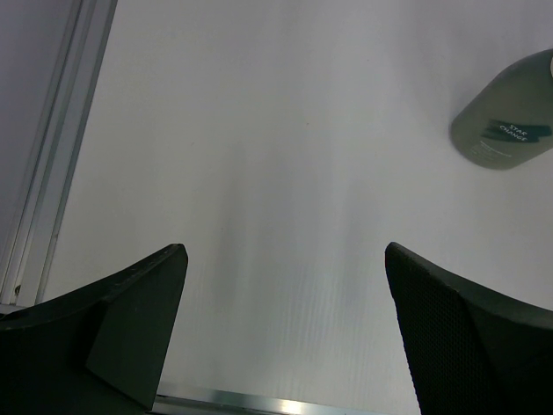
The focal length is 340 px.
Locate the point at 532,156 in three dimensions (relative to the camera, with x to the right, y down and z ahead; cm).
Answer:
(25.2, -5.1, 33.2)

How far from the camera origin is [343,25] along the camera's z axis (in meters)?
0.425

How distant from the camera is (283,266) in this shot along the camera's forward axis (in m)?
0.368

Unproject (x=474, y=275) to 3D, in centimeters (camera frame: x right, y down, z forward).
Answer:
(20.8, 7.2, 35.6)

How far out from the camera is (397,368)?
342 mm

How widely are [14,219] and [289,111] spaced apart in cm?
35.3

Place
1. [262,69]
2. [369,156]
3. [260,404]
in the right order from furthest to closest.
1. [262,69]
2. [369,156]
3. [260,404]

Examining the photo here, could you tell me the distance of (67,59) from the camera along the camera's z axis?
0.450m

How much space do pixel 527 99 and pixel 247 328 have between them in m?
0.328

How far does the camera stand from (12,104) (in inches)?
16.72

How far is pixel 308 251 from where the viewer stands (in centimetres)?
37.0

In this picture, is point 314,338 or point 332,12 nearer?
point 314,338

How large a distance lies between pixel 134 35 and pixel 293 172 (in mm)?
274

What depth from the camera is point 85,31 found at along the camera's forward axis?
0.455 metres

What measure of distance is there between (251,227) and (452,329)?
0.300 meters

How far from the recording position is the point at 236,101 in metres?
0.411

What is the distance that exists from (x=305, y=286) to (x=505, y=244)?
0.717 feet

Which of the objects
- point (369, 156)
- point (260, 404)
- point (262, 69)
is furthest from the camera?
point (262, 69)

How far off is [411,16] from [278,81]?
0.188 meters

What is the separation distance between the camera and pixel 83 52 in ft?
1.463

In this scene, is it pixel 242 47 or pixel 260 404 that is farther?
pixel 242 47

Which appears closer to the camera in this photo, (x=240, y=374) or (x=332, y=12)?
(x=240, y=374)

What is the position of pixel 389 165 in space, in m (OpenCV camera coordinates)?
(0.128, -0.047, 0.385)
